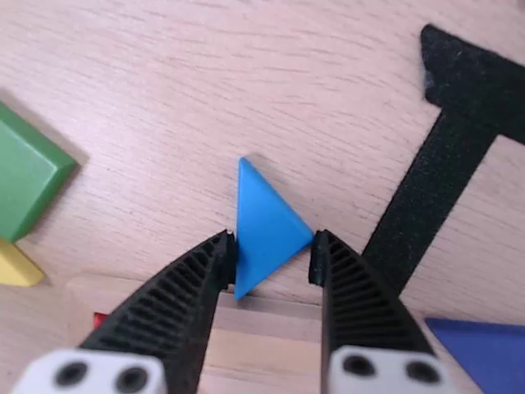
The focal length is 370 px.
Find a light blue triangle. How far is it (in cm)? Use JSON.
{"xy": [264, 222], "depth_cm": 11.8}
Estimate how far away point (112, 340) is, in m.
0.08
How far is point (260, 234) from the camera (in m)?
0.12
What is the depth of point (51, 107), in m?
0.12
